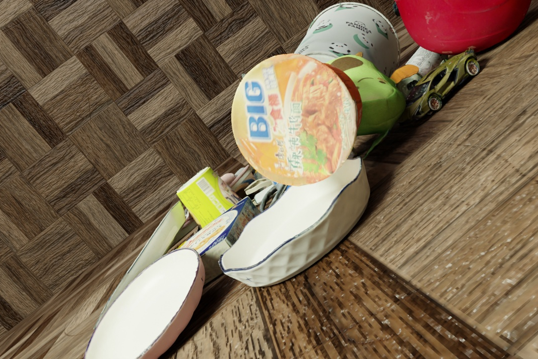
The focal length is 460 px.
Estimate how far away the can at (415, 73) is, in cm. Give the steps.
Endpoints: (440, 53), (401, 92)
True size: about 9.4 cm
Size in pixels = sqrt((440 - 401)^2 + (92 - 53)^2) = 55 px
Distance from the camera = focal length * true size / size in pixels = 460 * 9.4 / 55 = 78.6 cm
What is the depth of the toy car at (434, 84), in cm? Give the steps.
Endpoints: (398, 122), (474, 51)
True size: about 15.1 cm
Size in pixels = sqrt((474 - 398)^2 + (122 - 51)^2) = 104 px
Distance from the camera = focal length * true size / size in pixels = 460 * 15.1 / 104 = 66.8 cm
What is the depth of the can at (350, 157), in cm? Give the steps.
Endpoints: (274, 184), (354, 153)
True size: about 13.8 cm
Size in pixels = sqrt((354 - 274)^2 + (184 - 153)^2) = 86 px
Distance from the camera = focal length * true size / size in pixels = 460 * 13.8 / 86 = 73.8 cm
